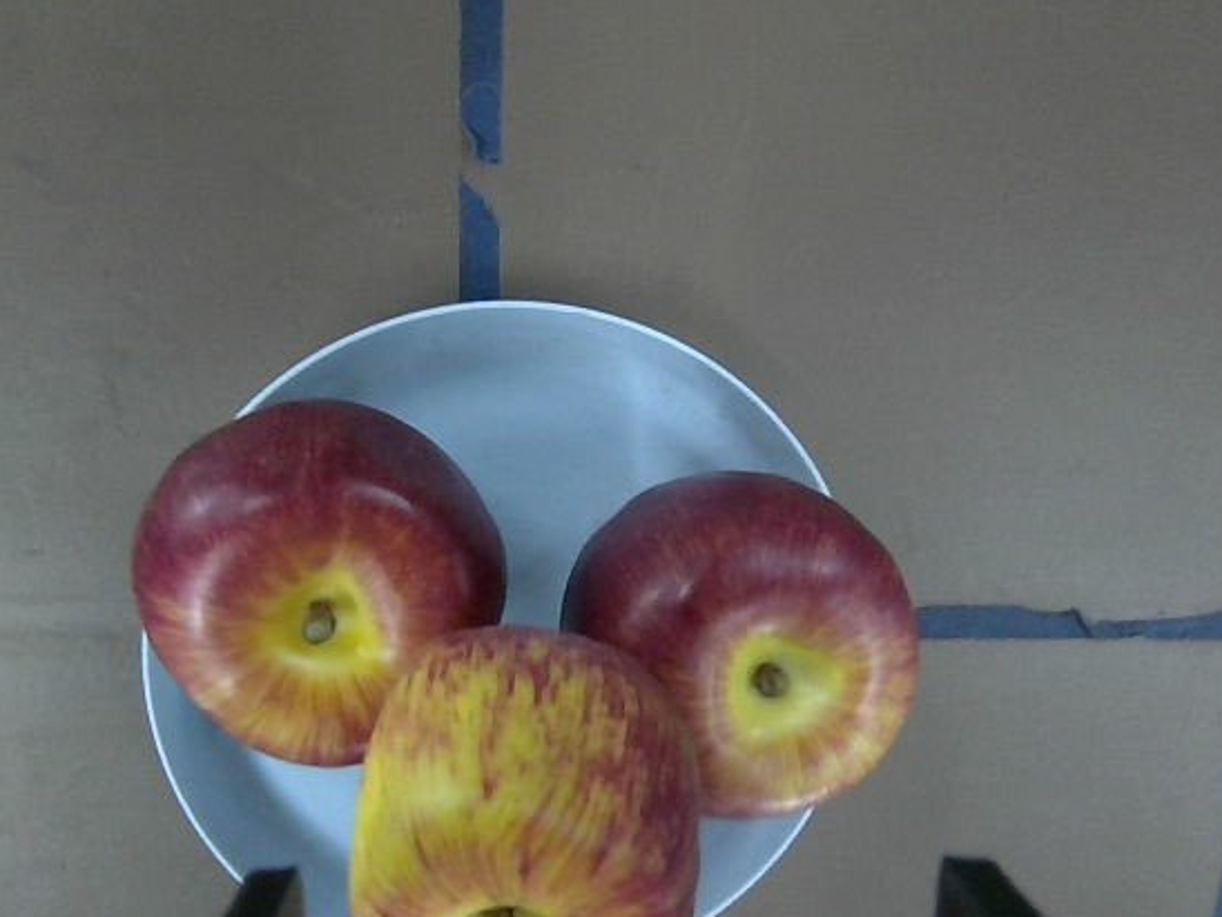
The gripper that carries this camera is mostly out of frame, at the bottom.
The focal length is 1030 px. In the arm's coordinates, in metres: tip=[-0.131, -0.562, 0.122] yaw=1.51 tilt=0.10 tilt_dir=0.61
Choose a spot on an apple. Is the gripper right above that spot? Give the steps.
Apple: at (313, 541)
Going straight down, the gripper lands at: (616, 893)
Error right in the image ≈ -0.052 m
Error up in the image ≈ 0.047 m
Image right, in the arm's axes = (cos(yaw), sin(yaw)) = (cos(1.51), sin(1.51)) = (0.061, 0.998)
Image up, in the arm's axes = (-sin(yaw), cos(yaw)) = (-0.998, 0.061)
Move = error right · image right + error up · image up = -0.052 · (0.061, 0.998) + 0.047 · (-0.998, 0.061) = (-0.050, -0.049) m
Goal = tip + move = (-0.131, -0.562) + (-0.050, -0.049) = (-0.181, -0.611) m
Length of the move = √((-0.050)² + (-0.049)²) = 0.070 m
Lined up (within 0.02 m)? 0.070 ≥ 0.02, so no
